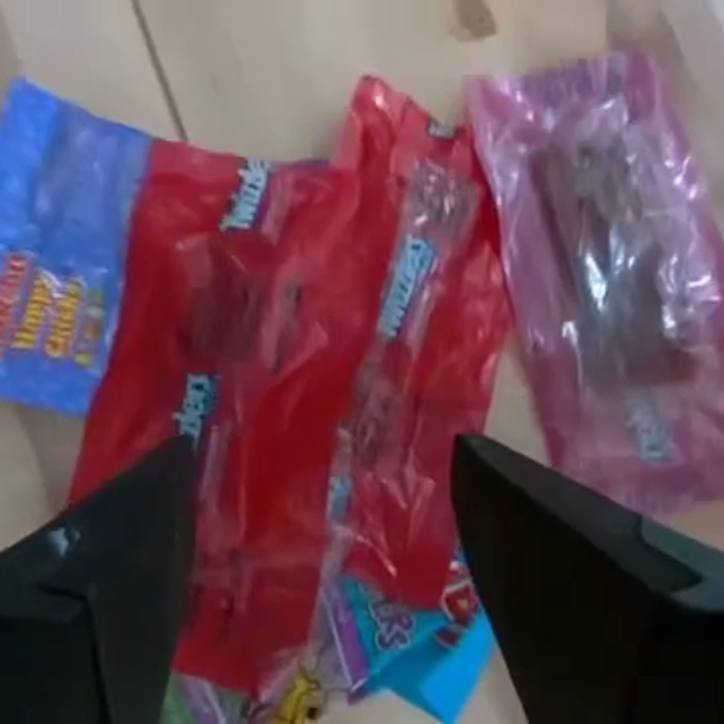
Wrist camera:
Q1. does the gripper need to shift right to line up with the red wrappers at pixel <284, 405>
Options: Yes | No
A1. No

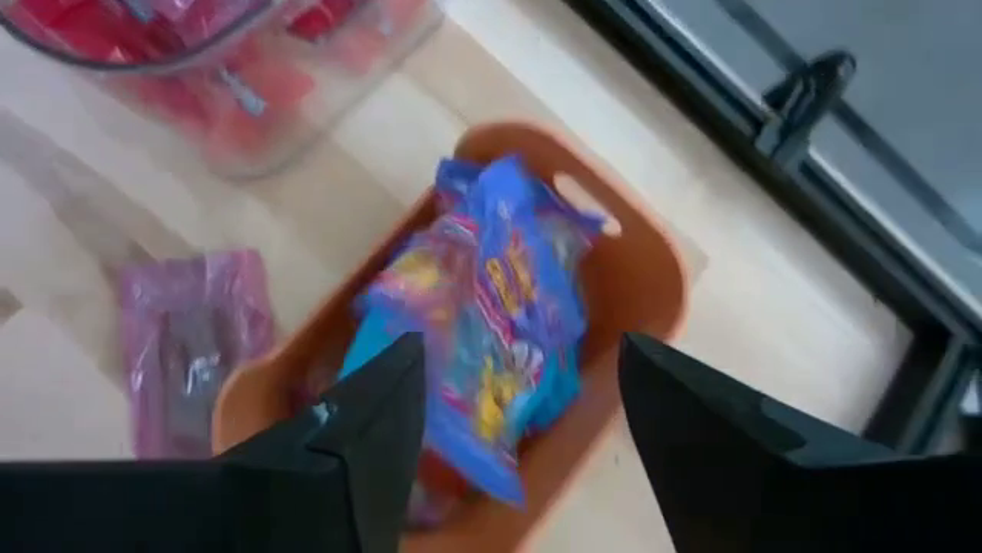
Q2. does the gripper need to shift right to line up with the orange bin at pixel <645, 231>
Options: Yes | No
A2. Yes

